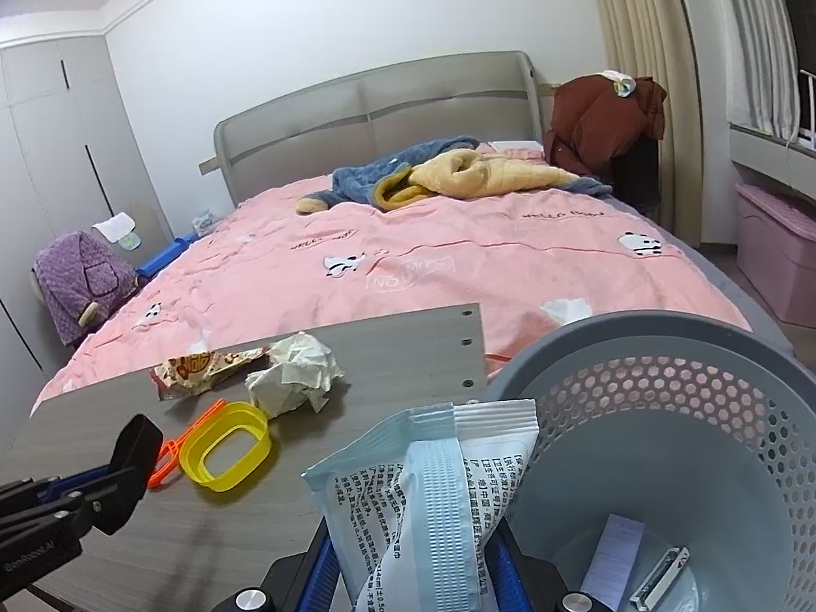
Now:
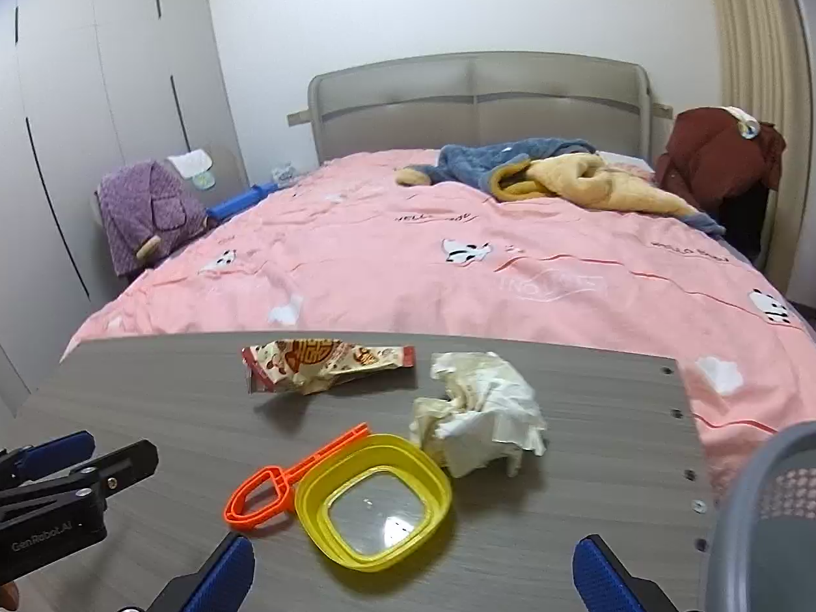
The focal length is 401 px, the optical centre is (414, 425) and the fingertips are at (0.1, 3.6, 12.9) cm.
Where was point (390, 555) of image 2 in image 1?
[233, 474]
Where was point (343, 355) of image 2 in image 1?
[217, 360]
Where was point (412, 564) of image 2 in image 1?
[249, 480]
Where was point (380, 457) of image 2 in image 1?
[235, 419]
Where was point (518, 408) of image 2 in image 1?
[308, 361]
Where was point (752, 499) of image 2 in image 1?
[504, 383]
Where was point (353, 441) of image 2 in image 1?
[215, 412]
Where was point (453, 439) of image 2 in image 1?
[258, 388]
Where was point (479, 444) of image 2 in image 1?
[276, 388]
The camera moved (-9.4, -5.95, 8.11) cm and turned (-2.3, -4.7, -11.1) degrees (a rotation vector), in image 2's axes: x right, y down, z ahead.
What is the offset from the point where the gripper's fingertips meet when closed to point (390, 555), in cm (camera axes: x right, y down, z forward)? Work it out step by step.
Match in image 1: (233, 474)
Lens distortion: small
Without the rotation = (233, 474) rotated by (2.3, 4.7, 11.1) degrees = (267, 425)
Disparity in y = 425 - 555 = -130 px
Pixels from centre = 425 - 425 = 0 px
Depth = (focal length · move down - pixels from centre · move ahead) / disparity = (401 · (-5.95) - 0 · 8.11) / (-130) = (-2385.95 - 0) / (-130) = -2385.95 / (-130) = 18.4 cm
Right of the camera ≈ -1.1 cm
Down from the camera ≈ 6.2 cm
From the fingertips = (right, down, depth) - fingertips = (-1.1, 6.2, 18.4) - (0.1, 3.6, 12.9) = (-1.2, 2.6, 5.5) cm
Between the fingers? no
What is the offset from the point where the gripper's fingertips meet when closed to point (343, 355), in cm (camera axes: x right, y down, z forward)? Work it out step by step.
Match in image 1: (217, 360)
Lens distortion: too large to triangulate
Depth by eye ≈ 27.7 cm
Right of the camera = (x - centre x) · depth / focal length = (343 - 414) · 27.7 / 401 = -4.9 cm
Down from the camera = (y - centre y) · depth / focal length = (355 - 425) · 27.7 / 401 = -4.8 cm
From the fingertips = (right, down, depth) - fingertips = (-4.9, -4.8, 27.7) - (0.1, 3.6, 12.9) = (-5.0, -8.4, 14.8) cm
Between the fingers? no
